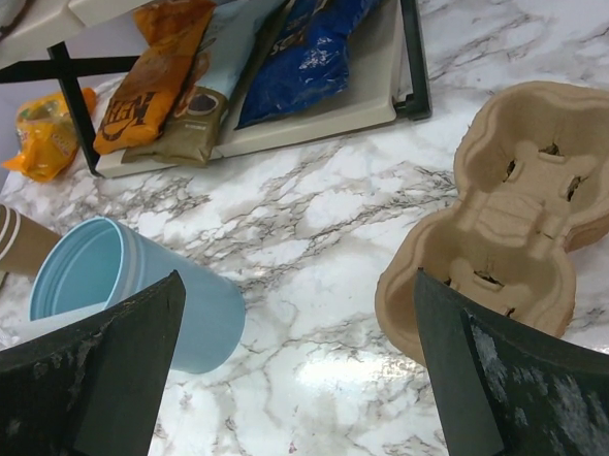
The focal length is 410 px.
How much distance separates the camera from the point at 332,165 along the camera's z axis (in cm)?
44.7

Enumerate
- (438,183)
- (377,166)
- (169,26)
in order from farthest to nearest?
(169,26), (377,166), (438,183)

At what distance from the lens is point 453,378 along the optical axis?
0.105 metres

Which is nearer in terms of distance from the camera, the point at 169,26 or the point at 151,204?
the point at 151,204

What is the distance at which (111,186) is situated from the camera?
2.076 ft

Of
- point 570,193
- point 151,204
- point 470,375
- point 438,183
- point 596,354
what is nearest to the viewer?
point 596,354

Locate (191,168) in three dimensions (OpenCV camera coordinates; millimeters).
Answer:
(-155, -81, 560)

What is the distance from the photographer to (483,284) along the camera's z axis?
0.282 meters

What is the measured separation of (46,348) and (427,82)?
40.0cm

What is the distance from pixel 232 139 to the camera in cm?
49.9

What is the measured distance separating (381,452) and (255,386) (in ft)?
0.428

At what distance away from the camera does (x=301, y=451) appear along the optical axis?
0.337 metres

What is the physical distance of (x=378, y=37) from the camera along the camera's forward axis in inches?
17.74

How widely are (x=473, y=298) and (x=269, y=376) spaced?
200mm

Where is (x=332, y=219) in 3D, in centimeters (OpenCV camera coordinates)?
(2.9, -0.9, 41.8)

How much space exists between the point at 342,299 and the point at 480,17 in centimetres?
34.3

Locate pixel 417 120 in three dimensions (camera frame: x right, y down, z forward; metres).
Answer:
(0.118, -0.112, 0.419)

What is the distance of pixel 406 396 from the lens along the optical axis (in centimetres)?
31.7

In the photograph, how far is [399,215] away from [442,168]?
0.060m

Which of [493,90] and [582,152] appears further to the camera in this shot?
[493,90]

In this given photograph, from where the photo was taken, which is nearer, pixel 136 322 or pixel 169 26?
pixel 136 322

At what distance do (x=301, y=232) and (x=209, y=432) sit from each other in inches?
8.44

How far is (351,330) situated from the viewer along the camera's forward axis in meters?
0.360
